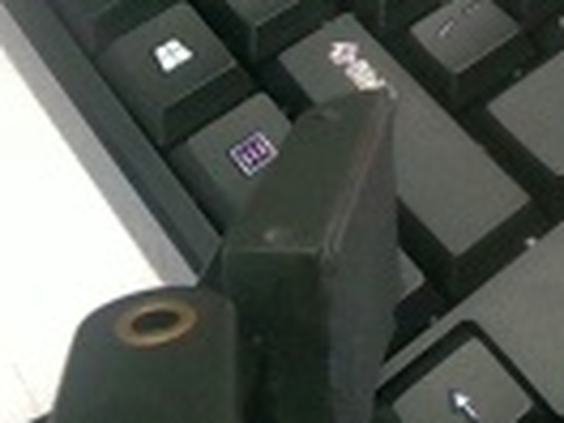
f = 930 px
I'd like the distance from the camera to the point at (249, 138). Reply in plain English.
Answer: Close to 14.3 centimeters.
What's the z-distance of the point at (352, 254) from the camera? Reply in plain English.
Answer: 8.0 centimeters, roughly.
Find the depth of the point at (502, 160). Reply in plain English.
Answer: Maybe 13.8 centimeters.
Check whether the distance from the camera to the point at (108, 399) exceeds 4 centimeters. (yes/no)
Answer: yes
